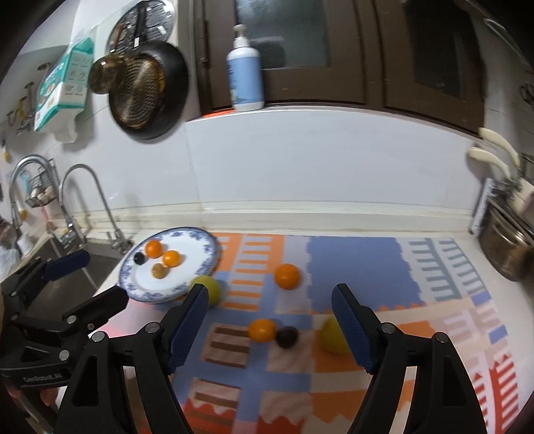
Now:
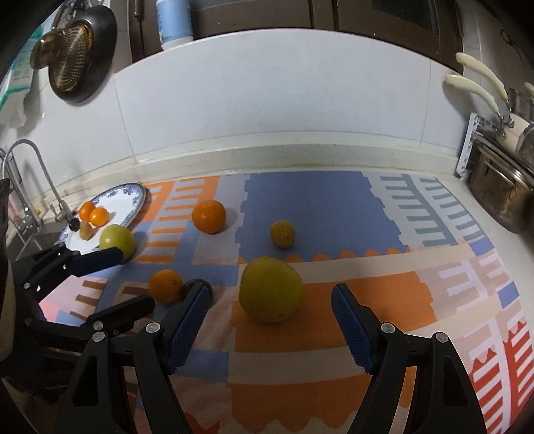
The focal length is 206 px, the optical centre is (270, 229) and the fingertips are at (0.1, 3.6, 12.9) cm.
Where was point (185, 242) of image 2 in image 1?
[266, 294]
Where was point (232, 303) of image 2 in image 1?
[311, 341]
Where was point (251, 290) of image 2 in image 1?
[325, 333]
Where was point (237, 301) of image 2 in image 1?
[314, 340]
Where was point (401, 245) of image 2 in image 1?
[420, 301]
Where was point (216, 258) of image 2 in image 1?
[294, 309]
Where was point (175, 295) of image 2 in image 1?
[272, 338]
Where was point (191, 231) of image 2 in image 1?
[270, 285]
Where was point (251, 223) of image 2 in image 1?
[318, 282]
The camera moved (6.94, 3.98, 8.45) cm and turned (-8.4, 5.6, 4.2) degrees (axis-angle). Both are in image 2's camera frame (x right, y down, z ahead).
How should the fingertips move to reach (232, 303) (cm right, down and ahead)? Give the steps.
In image 1: (311, 341)
Lens distortion: too large to triangulate
Depth by eye ≈ 16.8 cm
Right of the camera ≈ -3.3 cm
Down from the camera ≈ 6.3 cm
Offset = (right, down, depth) - fingertips = (-3.3, 6.3, 16.8) - (0.1, 3.6, 12.9) = (-3.4, 2.7, 3.9) cm
Would closing now pinch that exact spot? no
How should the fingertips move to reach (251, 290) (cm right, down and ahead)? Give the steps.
In image 1: (325, 333)
Lens distortion: too large to triangulate
Depth by eye ≈ 13.4 cm
Right of the camera = (x - centre x) * depth / focal length = (251 - 270) * 13.4 / 206 = -1.2 cm
Down from the camera = (y - centre y) * depth / focal length = (290 - 229) * 13.4 / 206 = 4.0 cm
Offset = (right, down, depth) - fingertips = (-1.2, 4.0, 13.4) - (0.1, 3.6, 12.9) = (-1.3, 0.4, 0.5) cm
Would closing now pinch that exact spot? yes
